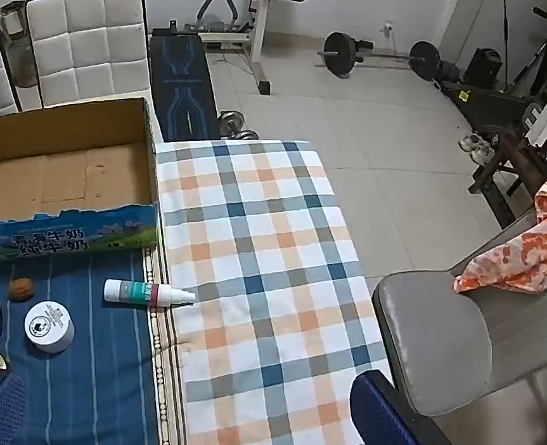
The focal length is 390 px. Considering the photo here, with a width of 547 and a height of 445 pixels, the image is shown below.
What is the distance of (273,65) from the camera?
230.3 cm

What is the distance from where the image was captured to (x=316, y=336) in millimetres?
622

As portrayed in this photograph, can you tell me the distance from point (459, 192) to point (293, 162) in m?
1.596

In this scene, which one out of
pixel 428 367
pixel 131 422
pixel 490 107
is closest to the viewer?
pixel 131 422

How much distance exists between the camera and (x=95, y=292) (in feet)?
1.875

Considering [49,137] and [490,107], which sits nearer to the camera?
[49,137]

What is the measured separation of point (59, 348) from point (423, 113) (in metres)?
2.495

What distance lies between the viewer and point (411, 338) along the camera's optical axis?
92.7 centimetres

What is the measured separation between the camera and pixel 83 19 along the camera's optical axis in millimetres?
1021

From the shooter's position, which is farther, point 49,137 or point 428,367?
point 428,367

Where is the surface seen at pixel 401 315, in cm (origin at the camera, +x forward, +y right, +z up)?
(95.7, 33.8, -22.8)

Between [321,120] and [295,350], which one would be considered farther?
[321,120]

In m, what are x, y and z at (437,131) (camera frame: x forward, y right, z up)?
(2.326, 1.071, 0.585)

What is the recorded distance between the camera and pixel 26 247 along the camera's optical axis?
52.7cm

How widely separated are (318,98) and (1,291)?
6.628 feet

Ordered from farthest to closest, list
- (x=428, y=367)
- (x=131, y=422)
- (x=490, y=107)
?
(x=490, y=107) > (x=428, y=367) > (x=131, y=422)

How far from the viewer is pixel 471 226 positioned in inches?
75.91

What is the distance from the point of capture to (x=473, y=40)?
2.526 metres

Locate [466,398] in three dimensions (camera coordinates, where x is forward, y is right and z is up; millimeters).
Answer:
(879, 541, -441)

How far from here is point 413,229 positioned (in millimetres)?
1802

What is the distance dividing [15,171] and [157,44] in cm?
144.0

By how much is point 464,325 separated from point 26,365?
1.067 m

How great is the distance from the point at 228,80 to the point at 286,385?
6.249ft
